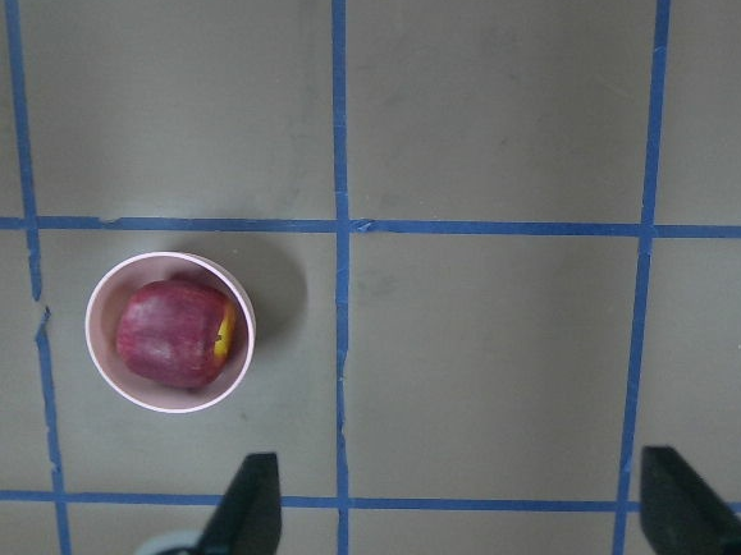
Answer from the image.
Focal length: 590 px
Input: Is the claim 'the apple near [174, 331] is not on the right side of the photo' correct?
Output: yes
Input: To get the bowl near [146, 267] more centred, should the arm rotate the camera a bit left?
Output: yes
